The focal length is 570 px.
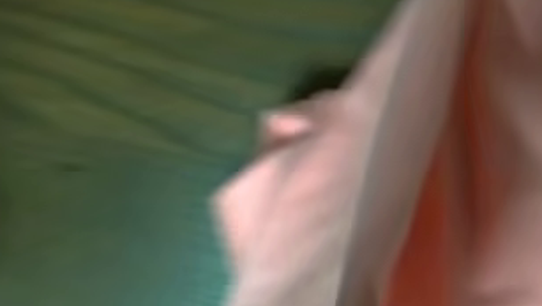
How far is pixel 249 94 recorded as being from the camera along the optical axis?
22.7 centimetres

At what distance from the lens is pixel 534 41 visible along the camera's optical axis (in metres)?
0.155

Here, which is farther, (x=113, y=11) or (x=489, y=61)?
(x=113, y=11)

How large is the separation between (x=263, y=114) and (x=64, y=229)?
4.44 inches

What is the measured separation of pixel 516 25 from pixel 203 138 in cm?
13.0

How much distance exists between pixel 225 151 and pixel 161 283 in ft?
0.223

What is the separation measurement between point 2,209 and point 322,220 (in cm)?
16.9

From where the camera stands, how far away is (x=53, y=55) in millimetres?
259

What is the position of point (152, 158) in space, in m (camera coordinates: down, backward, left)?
(0.002, -0.249, 0.048)

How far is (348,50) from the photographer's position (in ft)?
0.685

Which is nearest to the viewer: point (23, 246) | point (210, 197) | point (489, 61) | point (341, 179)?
point (489, 61)

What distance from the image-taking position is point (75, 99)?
0.849 feet

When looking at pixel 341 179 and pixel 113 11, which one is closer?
pixel 341 179

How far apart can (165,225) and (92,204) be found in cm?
3.7

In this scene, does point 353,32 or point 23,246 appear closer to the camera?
point 353,32

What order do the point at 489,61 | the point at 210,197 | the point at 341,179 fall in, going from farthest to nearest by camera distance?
1. the point at 210,197
2. the point at 341,179
3. the point at 489,61

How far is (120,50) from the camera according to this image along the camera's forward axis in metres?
0.246

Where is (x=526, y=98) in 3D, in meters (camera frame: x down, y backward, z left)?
(-0.015, -0.153, -0.072)

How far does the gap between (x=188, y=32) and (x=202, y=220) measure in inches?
3.01

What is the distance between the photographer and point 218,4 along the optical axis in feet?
0.741

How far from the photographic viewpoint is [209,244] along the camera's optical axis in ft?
0.802

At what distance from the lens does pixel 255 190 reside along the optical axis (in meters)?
0.206

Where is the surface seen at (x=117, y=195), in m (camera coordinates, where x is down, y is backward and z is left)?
(0.018, -0.258, 0.065)
